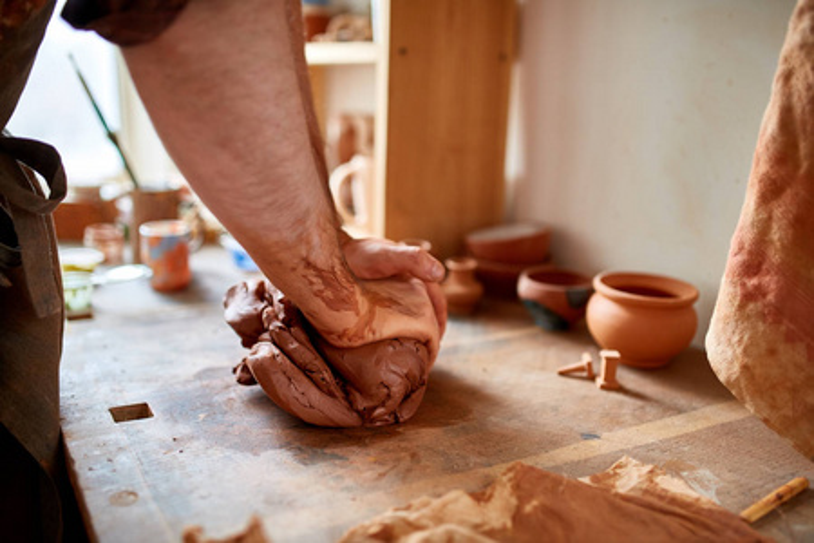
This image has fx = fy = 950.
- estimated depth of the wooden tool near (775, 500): 89 cm
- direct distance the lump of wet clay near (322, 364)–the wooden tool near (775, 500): 46 cm
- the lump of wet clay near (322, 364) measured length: 22 cm
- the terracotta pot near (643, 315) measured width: 13 cm
